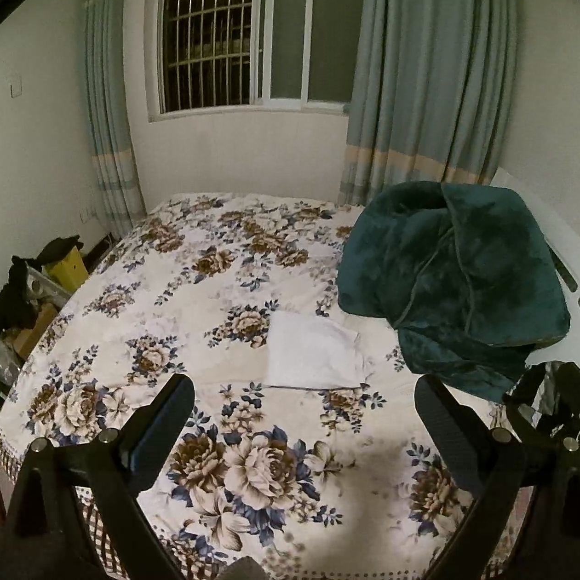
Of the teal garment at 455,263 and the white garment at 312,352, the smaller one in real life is the white garment.
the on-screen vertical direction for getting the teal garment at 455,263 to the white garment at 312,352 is down
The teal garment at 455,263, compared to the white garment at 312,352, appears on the right side in the image.
